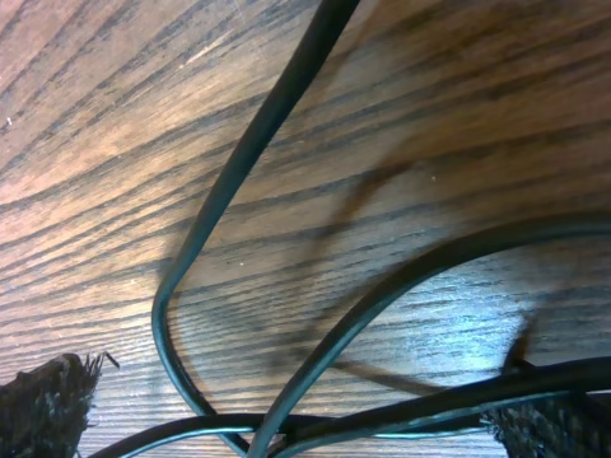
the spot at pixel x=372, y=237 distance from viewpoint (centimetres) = 9.2
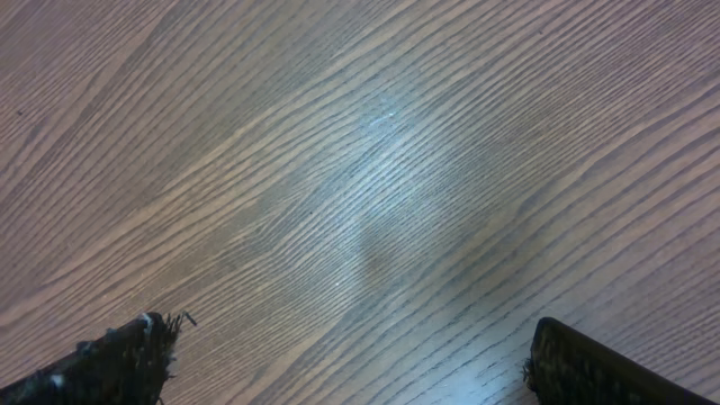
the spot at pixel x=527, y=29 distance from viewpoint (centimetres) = 24.9
